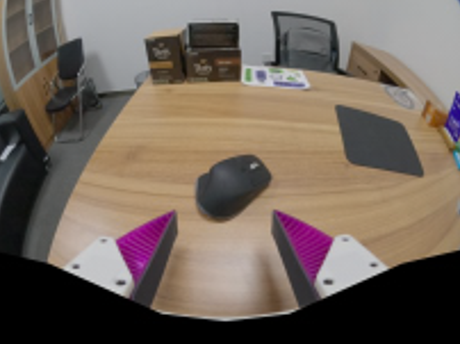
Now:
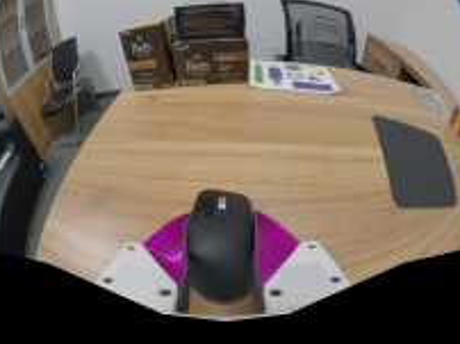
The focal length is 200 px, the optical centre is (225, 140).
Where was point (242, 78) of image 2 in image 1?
[235, 78]
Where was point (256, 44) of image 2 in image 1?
[249, 52]
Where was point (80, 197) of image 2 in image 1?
[116, 154]
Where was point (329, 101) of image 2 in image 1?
[300, 94]
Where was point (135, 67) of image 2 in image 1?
[155, 66]
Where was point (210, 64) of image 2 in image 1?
[212, 67]
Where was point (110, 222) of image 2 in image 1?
[143, 166]
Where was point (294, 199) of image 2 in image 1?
[269, 150]
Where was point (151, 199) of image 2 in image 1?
[174, 150]
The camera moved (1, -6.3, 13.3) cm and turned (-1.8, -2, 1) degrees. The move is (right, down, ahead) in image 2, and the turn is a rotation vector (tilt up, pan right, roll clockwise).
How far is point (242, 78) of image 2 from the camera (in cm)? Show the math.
In image 1: (235, 78)
Lens distortion: small
Without the rotation = (235, 78) rotated by (1.8, 2, -1) degrees = (241, 71)
Disparity in y = 71 - 78 = -7 px, too small to triangulate
Depth by eye ≈ 39.4 cm
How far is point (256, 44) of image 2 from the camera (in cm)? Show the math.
In image 1: (249, 52)
Lens distortion: too large to triangulate
Depth by eye ≈ 146.8 cm
